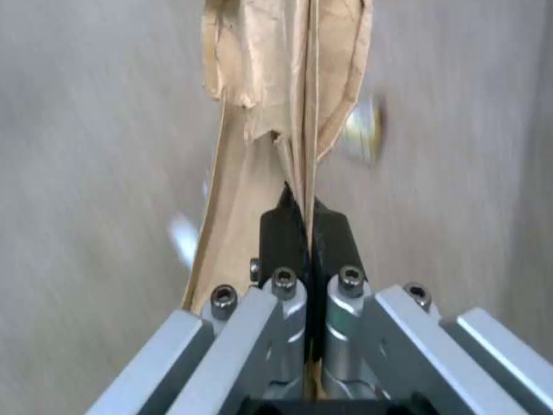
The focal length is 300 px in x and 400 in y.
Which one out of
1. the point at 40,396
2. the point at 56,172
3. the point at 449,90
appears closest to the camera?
the point at 40,396

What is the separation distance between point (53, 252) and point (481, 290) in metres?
0.536

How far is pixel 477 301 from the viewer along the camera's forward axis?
1.294 ft

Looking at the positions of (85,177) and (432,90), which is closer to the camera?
(85,177)

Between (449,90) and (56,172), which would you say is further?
(449,90)

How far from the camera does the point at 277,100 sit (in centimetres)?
13.4

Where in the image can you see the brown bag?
(270, 93)

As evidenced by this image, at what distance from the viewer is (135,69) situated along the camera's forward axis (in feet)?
1.530

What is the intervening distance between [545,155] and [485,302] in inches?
11.32

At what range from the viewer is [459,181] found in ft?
1.557

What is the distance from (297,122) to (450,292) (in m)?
0.363

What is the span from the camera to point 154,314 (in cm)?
32.7

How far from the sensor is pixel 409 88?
549 millimetres

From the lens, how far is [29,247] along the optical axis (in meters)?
0.335

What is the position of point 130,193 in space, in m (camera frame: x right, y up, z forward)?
(-0.190, 0.014, 0.382)

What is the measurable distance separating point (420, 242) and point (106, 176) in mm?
430

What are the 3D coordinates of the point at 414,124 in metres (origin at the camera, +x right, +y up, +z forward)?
(0.236, 0.107, 0.514)

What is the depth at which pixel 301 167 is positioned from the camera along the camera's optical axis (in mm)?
128
